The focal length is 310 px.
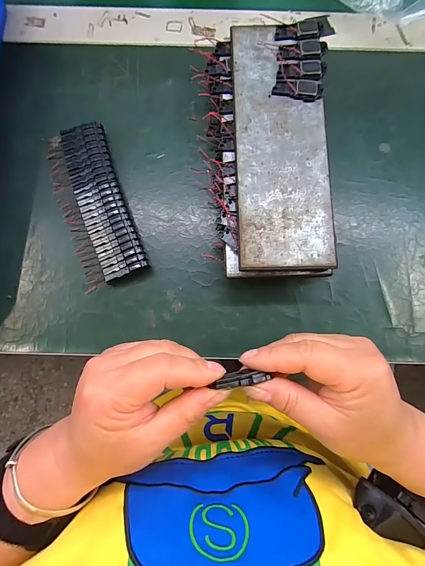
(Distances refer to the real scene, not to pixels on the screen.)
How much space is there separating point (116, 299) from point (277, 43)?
24.7cm

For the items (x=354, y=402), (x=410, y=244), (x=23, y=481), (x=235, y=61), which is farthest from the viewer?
(x=410, y=244)

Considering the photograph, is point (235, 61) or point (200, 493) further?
point (235, 61)

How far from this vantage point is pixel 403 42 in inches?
11.87

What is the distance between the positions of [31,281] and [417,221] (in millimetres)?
344

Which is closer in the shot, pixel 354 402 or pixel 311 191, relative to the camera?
pixel 354 402

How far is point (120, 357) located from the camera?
0.18m

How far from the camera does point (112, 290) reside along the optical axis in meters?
0.27

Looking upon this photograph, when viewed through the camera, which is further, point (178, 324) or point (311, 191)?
point (178, 324)

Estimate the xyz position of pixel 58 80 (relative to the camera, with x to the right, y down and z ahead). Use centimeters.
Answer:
(-14.7, -19.3, 29.6)

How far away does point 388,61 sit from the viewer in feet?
0.99

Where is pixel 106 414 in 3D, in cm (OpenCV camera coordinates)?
(-5.7, 7.0, 16.5)

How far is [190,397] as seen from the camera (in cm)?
18.5

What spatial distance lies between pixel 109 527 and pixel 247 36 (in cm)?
36.7

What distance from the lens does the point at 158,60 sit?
0.986ft

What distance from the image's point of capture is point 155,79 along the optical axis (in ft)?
0.98

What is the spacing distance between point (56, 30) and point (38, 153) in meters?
0.13

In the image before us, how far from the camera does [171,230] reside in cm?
27.6

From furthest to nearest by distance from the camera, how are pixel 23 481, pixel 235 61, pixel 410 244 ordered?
pixel 410 244, pixel 235 61, pixel 23 481

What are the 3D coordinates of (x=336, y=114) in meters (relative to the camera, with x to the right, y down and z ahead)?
(0.117, -0.159, 0.293)

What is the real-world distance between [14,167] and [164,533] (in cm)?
31.5

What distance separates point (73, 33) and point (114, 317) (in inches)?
11.07

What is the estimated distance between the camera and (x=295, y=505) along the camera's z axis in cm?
20.8
